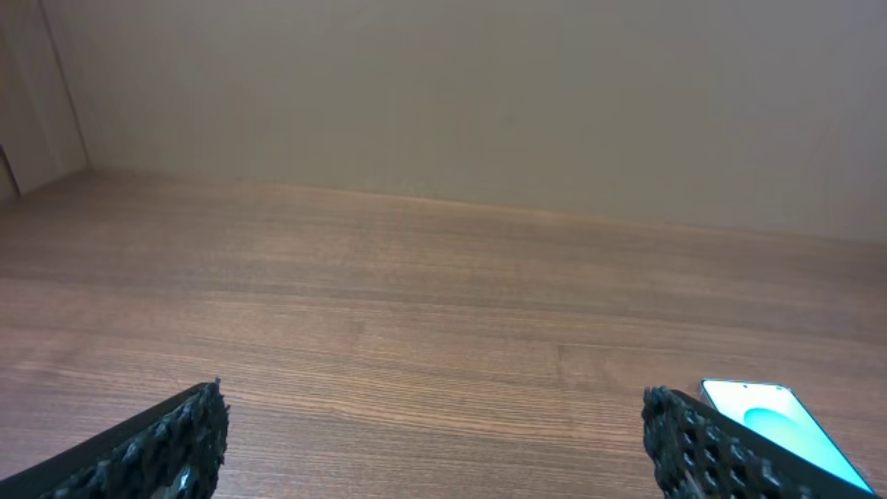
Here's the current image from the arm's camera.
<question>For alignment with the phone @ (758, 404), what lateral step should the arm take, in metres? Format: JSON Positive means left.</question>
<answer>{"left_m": -0.233}</answer>
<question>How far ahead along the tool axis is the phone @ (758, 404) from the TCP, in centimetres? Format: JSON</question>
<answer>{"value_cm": 17.5}</answer>
